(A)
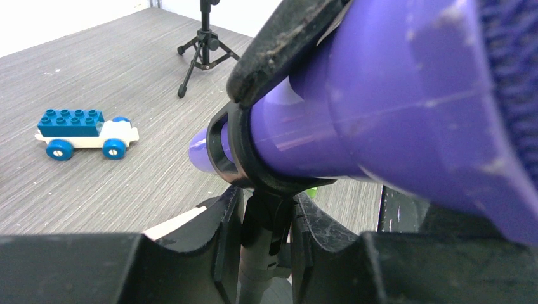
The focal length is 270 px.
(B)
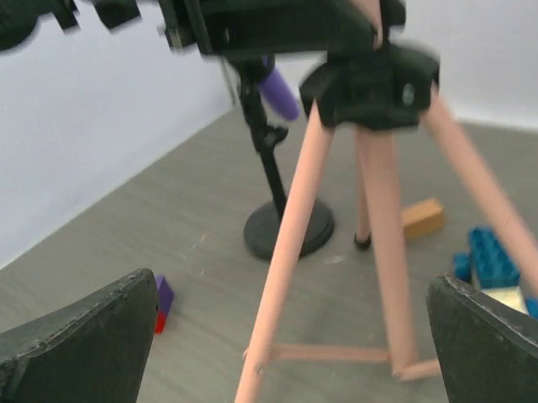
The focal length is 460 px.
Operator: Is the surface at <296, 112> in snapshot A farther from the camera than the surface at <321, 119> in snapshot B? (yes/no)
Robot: no
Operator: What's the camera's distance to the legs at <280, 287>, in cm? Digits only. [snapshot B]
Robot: 25.1
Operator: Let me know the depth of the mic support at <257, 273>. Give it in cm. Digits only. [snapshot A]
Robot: 13.1
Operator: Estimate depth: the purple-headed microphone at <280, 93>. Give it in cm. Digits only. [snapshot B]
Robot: 51.7
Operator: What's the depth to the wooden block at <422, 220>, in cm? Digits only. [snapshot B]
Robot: 49.8
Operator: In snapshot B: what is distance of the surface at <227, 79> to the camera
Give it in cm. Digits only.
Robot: 98.4
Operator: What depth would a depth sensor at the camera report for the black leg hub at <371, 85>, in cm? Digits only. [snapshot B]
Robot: 20.4
